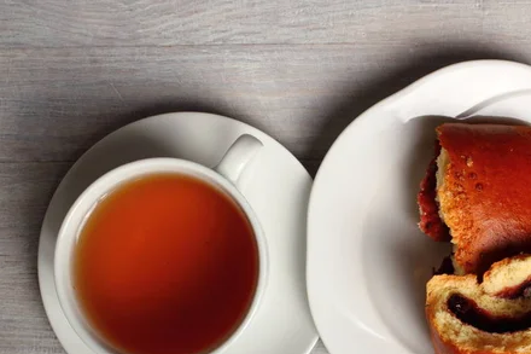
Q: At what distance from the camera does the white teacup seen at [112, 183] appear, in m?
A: ~0.510 m.
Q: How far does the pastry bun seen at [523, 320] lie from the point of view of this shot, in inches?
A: ~20.5 in.
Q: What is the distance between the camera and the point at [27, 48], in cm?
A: ~57.9 cm.
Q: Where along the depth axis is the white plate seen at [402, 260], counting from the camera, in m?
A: ~0.577 m.
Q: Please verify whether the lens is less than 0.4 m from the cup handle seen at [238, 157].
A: No.
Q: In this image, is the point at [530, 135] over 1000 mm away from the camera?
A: No.
